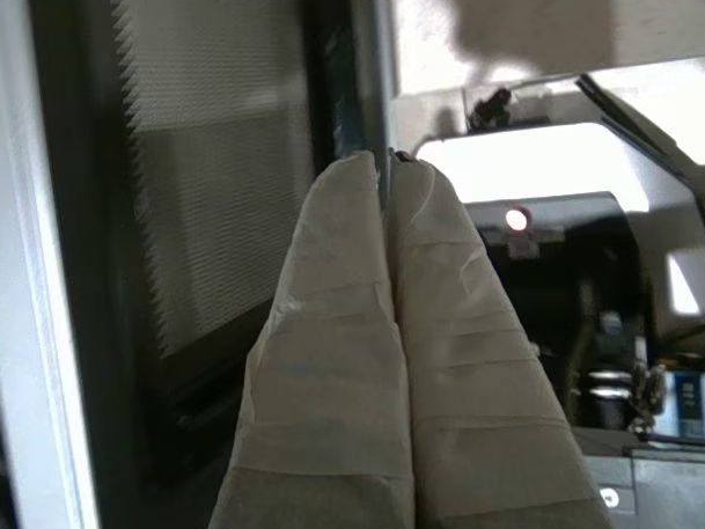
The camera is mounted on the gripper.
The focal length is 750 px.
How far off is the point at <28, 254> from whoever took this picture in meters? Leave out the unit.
0.190

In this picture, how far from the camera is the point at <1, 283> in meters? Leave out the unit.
0.193

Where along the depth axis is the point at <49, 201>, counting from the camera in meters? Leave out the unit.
0.187

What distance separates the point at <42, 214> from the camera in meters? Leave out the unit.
0.188

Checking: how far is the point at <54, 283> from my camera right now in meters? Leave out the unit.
0.192

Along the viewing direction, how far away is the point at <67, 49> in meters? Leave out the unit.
0.193

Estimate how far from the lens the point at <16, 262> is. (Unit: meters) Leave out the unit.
0.191

